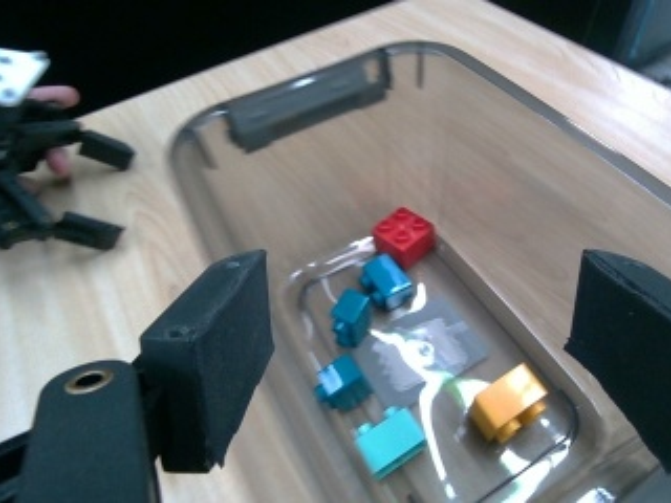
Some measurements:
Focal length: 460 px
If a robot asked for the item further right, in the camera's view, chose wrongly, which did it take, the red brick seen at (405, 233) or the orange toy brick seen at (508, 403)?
The red brick
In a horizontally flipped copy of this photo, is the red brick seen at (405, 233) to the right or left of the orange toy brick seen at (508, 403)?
Right
